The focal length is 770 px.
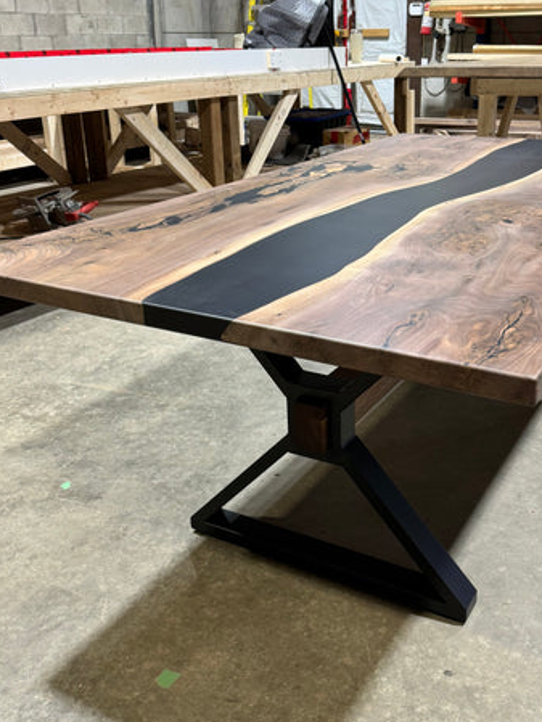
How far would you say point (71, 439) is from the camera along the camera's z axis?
6.72 ft

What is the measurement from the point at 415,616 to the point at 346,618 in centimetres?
12

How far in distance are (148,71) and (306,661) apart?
8.10 ft

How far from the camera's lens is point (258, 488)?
5.96ft

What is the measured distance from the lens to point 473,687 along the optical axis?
1.23m

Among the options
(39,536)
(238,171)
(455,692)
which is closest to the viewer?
(455,692)

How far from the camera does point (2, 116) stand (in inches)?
94.6

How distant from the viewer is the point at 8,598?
4.91 ft

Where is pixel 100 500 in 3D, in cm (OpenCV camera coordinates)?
(-38, 31, 178)

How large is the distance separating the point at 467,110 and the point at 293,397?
5.56m

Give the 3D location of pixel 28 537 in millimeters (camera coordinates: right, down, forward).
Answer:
(-499, 361, 1669)

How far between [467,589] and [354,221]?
2.30ft

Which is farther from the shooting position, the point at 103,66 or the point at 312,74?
the point at 312,74

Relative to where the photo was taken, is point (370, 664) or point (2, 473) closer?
point (370, 664)

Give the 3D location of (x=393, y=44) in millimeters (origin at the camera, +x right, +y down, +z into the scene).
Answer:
(1113, -2895, 6718)

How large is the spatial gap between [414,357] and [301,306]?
208 millimetres

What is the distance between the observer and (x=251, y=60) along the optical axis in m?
3.53

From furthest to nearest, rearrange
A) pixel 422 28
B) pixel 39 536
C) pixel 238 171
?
pixel 422 28 > pixel 238 171 > pixel 39 536

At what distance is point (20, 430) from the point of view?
2.11m

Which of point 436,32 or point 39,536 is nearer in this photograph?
point 39,536

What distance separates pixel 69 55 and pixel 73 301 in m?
2.05

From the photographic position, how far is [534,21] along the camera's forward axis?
5964mm

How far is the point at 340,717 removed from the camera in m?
1.20
